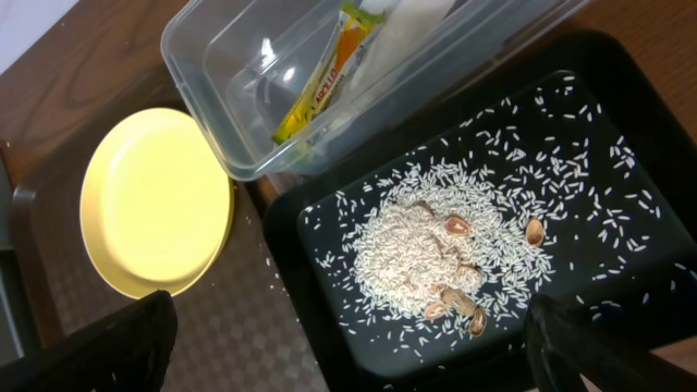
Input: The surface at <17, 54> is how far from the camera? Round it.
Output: 0.44 m
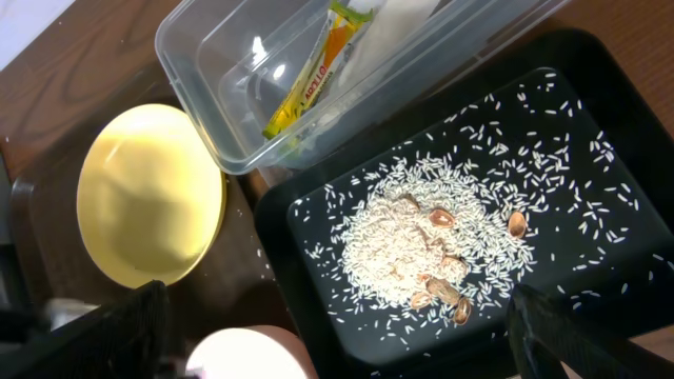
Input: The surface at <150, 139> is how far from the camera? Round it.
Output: 0.36 m
